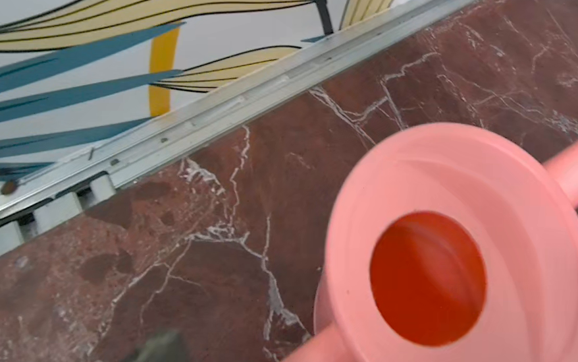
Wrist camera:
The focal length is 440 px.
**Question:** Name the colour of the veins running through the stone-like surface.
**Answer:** The veins are whitish grey.

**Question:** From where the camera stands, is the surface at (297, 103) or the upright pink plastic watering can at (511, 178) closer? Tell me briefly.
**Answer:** The upright pink plastic watering can at (511, 178) is closer.

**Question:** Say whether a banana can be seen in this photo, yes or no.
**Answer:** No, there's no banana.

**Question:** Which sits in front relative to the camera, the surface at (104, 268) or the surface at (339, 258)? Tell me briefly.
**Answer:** The nearer one is the surface at (339, 258).

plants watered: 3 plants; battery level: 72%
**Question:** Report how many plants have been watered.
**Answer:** 3 plants

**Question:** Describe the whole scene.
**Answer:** A pink plastic container with a round opening stands on a dark reddish-brown surface with pale, marble-like veins. Behind it, a light-coloured rail or track runs diagonally across the view. Beyond the rail is a white surface printed with blue, yellow and cream leaf-like shapes.

